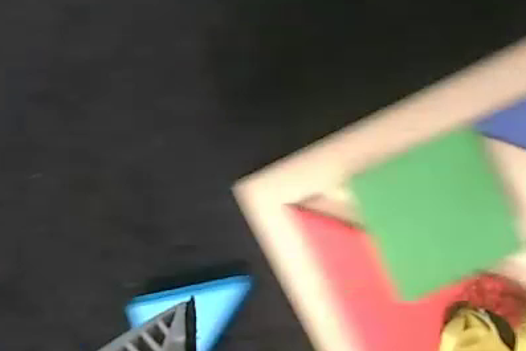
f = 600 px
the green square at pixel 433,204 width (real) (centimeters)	3.4
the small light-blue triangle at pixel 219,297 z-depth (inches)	6.6
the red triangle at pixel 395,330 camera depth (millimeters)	164
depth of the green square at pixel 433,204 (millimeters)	155
